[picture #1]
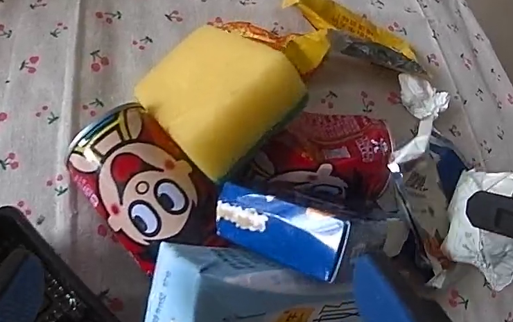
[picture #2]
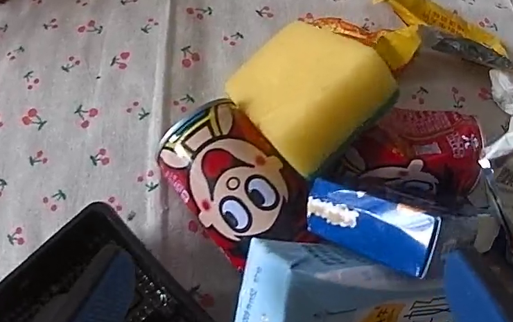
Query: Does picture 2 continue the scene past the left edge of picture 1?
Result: yes
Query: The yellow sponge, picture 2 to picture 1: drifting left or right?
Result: left
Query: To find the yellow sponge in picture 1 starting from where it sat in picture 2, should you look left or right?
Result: left
